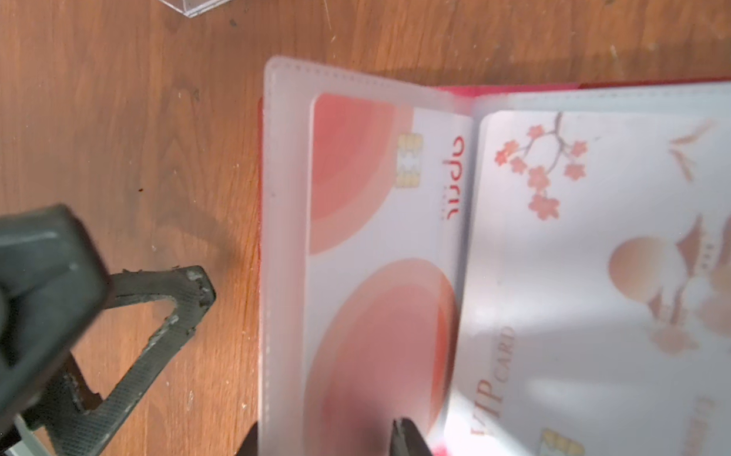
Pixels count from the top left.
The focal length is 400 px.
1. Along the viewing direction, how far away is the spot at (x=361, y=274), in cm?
approx. 8.4 cm
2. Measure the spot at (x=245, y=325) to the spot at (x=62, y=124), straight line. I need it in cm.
approx. 18.0 cm
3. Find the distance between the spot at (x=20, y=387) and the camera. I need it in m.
approx. 0.053 m
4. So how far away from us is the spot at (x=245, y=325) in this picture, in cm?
approx. 17.2 cm
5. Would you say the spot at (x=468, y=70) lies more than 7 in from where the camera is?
no
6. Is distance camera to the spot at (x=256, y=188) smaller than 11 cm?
no
